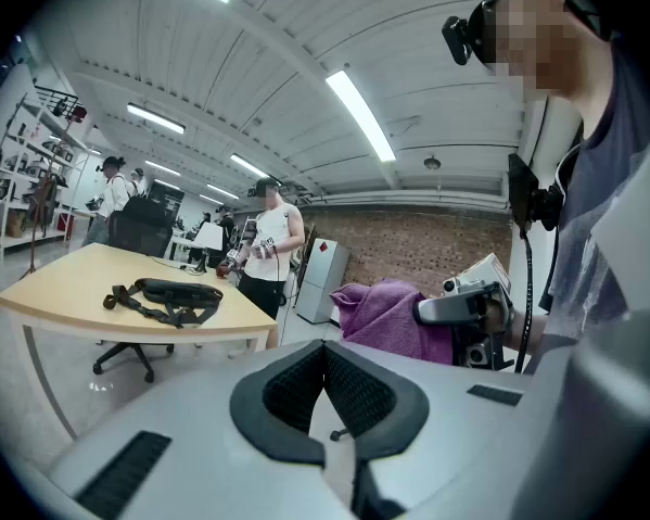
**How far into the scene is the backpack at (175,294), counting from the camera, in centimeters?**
47.6

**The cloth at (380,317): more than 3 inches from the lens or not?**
Yes.

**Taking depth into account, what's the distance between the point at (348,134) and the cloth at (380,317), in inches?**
102.3

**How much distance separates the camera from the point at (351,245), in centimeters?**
331.3

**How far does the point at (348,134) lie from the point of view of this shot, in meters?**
1.972

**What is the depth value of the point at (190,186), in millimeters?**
4444

